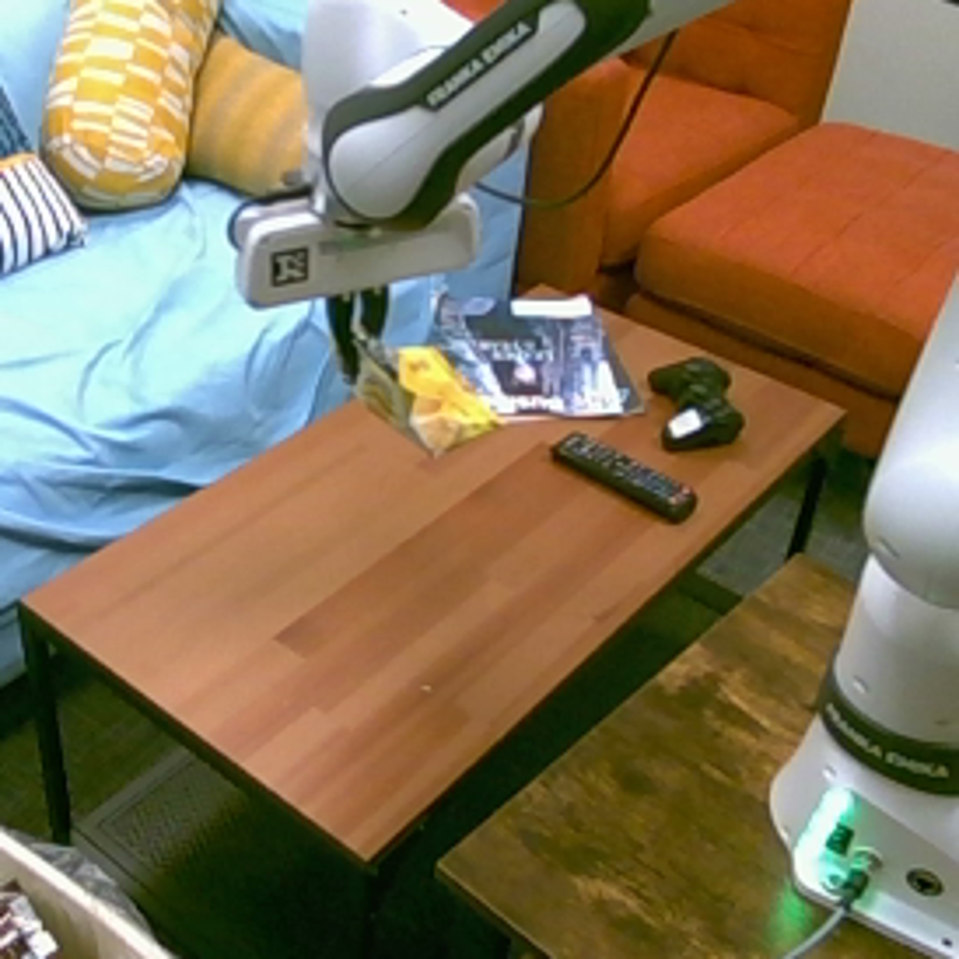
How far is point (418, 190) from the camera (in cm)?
89.3
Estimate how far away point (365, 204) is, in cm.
91.3
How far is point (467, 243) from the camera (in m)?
1.129
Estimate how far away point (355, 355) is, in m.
1.172
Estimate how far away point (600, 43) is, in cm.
79.5
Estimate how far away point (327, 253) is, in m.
1.092
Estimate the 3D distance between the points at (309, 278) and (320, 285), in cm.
1.2
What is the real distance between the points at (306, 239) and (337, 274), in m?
0.046
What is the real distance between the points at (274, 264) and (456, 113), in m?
0.262
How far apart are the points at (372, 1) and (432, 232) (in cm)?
21.7
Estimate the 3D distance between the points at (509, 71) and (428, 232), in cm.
29.4
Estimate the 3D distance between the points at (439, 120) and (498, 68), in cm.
5.3
